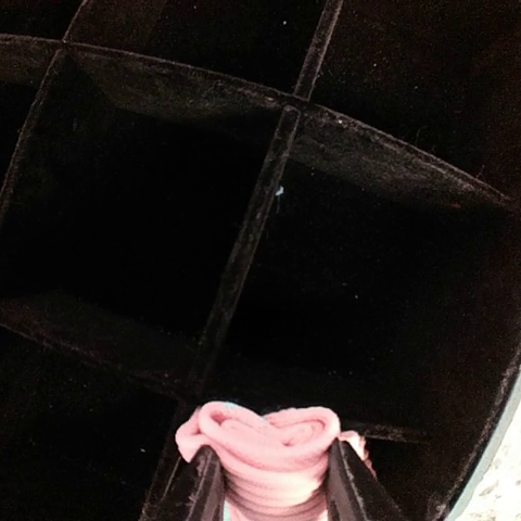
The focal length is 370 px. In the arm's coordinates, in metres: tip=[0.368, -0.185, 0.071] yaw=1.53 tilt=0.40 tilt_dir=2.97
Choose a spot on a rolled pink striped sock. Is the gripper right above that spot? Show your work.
Rolled pink striped sock: at (265, 441)
Where the gripper would land: (274, 456)
Gap right in the image ~ -0.003 m
Gap up in the image ~ 0.007 m
Image right, in the arm's axes = (cos(yaw), sin(yaw)) = (cos(1.53), sin(1.53)) = (0.041, 0.999)
Image up, in the arm's axes = (-sin(yaw), cos(yaw)) = (-0.999, 0.041)
Move = gap right * image right + gap up * image up = -0.003 * (0.041, 0.999) + 0.007 * (-0.999, 0.041) = (-0.007, -0.003) m
New position = tip + move = (0.368, -0.185) + (-0.007, -0.003) = (0.361, -0.188) m
Length of the move = sqrt((-0.007)**2 + (-0.003)**2) = 0.008 m
Lined up (within 0.02 m)? 0.008 < 0.02, so yes
